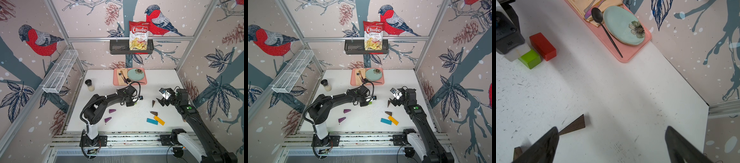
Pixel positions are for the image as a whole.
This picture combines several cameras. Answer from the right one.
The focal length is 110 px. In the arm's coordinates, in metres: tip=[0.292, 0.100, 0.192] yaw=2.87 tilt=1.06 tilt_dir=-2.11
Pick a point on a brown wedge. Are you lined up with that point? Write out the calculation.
Brown wedge: pixel (576, 124)
Where the gripper would land, going straight down: (577, 135)
Error right in the picture ≈ -0.011 m
Error up in the picture ≈ 0.018 m
Picture right, in the arm's axes = (cos(yaw), sin(yaw)) = (cos(2.87), sin(2.87)) = (-0.963, 0.268)
Picture up, in the arm's axes = (-sin(yaw), cos(yaw)) = (-0.268, -0.963)
Move = error right × picture right + error up × picture up = -0.011 × (-0.963, 0.268) + 0.018 × (-0.268, -0.963) = (0.006, -0.020) m
New position = tip + move = (0.292, 0.100) + (0.006, -0.020) = (0.298, 0.080) m
Distance to move = √(0.006² + (-0.020)²) = 0.021 m
Lined up (within 0.02 m)? 0.021 ≥ 0.02, so no
